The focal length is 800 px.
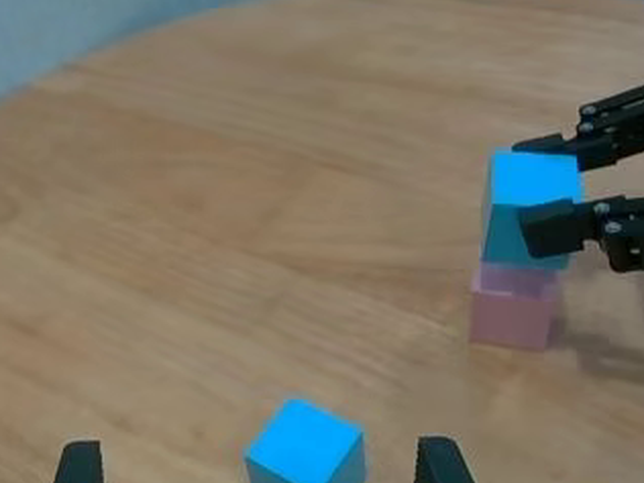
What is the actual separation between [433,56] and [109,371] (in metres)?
0.289

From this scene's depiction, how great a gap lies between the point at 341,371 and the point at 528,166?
10.9 centimetres

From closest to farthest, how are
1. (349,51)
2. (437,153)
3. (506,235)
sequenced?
1. (506,235)
2. (437,153)
3. (349,51)

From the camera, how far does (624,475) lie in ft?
0.958

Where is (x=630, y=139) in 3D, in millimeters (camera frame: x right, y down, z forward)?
(110, -37, 307)

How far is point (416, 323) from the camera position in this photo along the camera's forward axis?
350 millimetres

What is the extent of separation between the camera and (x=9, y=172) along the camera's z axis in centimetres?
46.0

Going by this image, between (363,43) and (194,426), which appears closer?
(194,426)

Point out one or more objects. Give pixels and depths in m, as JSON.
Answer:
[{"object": "blue block", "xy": [528, 202], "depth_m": 0.286}]

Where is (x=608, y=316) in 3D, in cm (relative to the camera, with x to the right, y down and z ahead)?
(11.5, 3.1, 34.5)

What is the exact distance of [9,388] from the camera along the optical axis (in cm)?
33.7

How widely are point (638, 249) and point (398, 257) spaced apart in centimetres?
13.4

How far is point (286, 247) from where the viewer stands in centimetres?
39.1

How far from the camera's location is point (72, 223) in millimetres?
420

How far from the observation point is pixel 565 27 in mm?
517

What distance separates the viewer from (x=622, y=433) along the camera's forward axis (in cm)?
30.4

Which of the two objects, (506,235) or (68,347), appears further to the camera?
(68,347)
